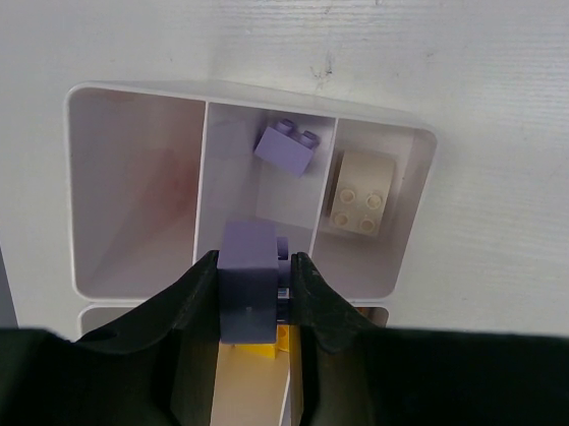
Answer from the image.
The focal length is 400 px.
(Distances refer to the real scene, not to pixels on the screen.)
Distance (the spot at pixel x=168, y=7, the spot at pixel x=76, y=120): 14.5 cm
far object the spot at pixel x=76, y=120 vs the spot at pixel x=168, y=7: the spot at pixel x=168, y=7
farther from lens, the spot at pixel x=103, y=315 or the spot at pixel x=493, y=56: the spot at pixel x=493, y=56
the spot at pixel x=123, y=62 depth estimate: 27.2 cm
